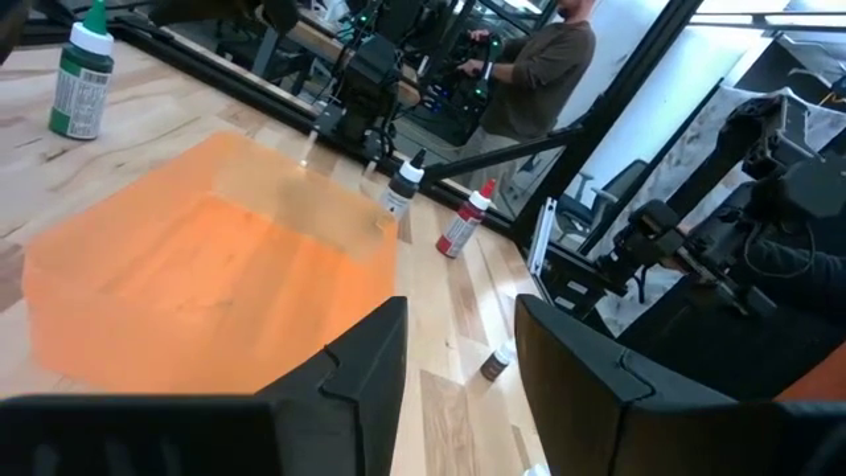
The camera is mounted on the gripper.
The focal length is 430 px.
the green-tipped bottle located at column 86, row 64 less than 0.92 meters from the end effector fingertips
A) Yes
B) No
A
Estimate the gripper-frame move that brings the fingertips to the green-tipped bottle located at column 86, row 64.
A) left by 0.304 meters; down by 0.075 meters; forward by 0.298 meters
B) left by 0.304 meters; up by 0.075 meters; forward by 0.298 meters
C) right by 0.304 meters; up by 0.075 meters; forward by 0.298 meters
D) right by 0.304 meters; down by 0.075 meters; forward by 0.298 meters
B
